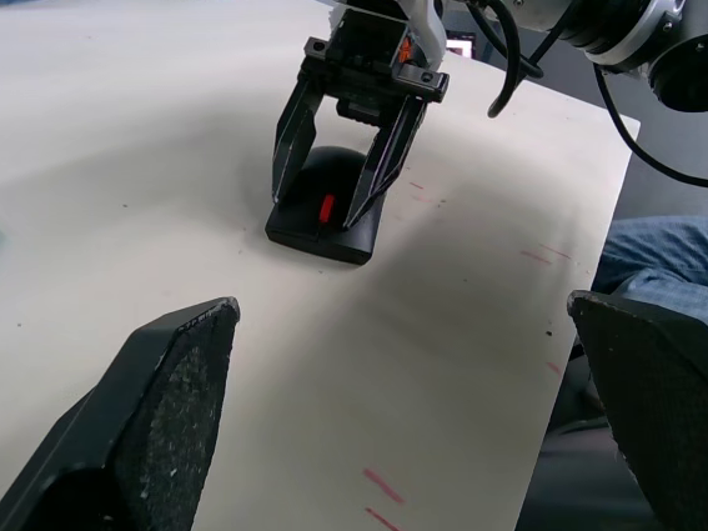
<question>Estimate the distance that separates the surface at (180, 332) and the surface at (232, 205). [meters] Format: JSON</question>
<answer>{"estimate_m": 0.212}</answer>
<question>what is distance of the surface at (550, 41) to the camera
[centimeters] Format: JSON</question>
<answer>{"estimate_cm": 28.1}</answer>
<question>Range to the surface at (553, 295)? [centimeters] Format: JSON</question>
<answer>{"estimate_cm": 28.0}</answer>
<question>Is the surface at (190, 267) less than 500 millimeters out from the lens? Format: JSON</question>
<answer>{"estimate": true}</answer>
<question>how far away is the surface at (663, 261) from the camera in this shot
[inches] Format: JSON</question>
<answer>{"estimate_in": 37.6}</answer>
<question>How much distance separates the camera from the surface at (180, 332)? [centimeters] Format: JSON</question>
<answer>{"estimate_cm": 7.5}</answer>
